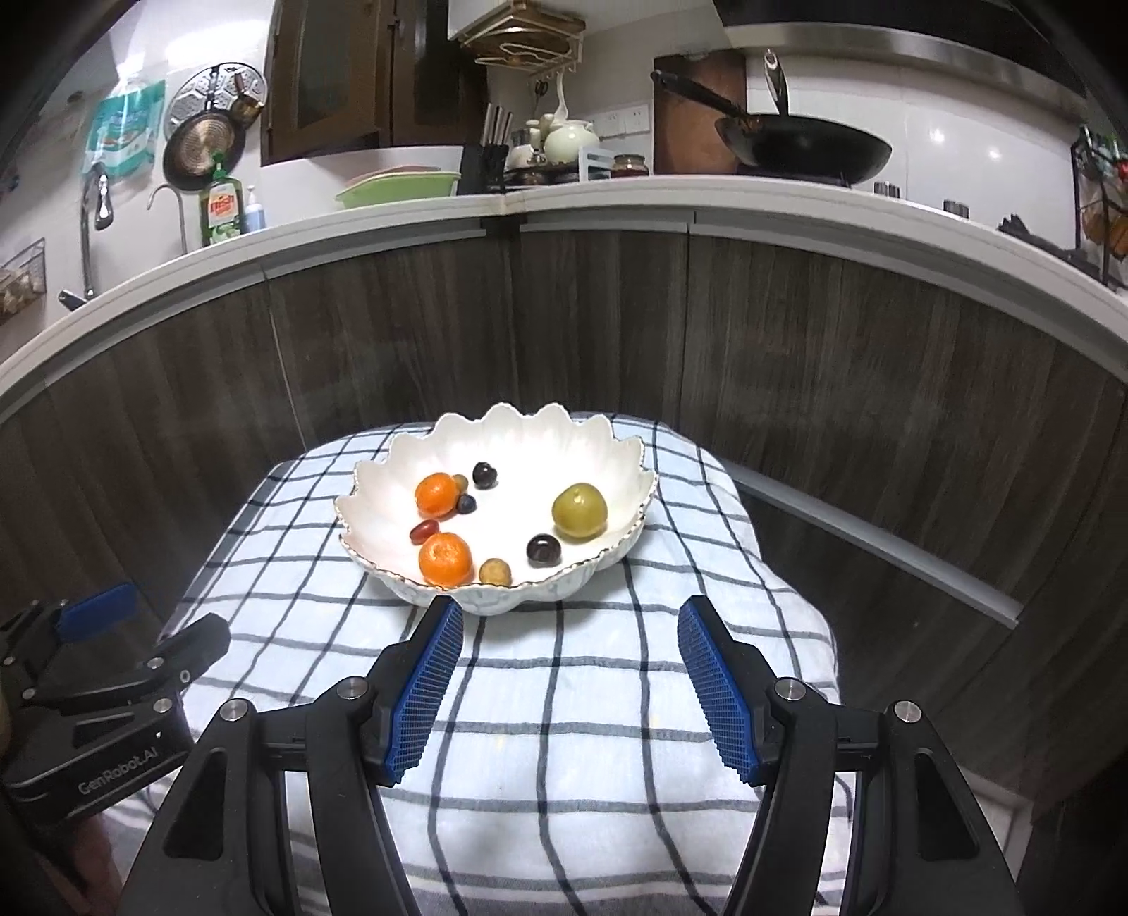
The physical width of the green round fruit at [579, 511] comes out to 5 centimeters.
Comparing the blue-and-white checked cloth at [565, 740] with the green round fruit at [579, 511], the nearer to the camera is the blue-and-white checked cloth.
